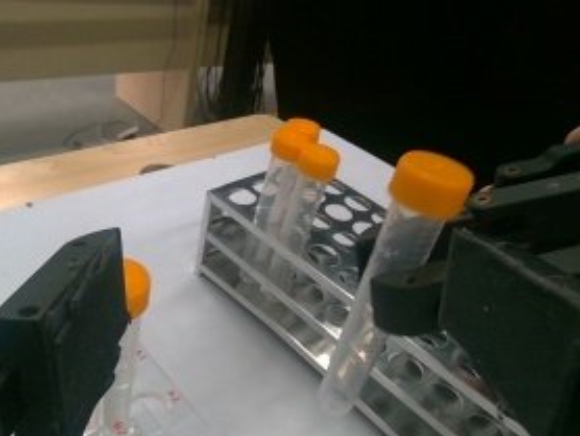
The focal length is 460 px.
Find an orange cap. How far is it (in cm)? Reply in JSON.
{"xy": [432, 182], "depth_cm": 11.9}
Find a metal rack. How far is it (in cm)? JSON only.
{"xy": [430, 403], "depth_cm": 22.6}
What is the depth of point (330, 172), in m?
0.232
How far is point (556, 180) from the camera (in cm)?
15.9
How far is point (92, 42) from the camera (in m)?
1.510
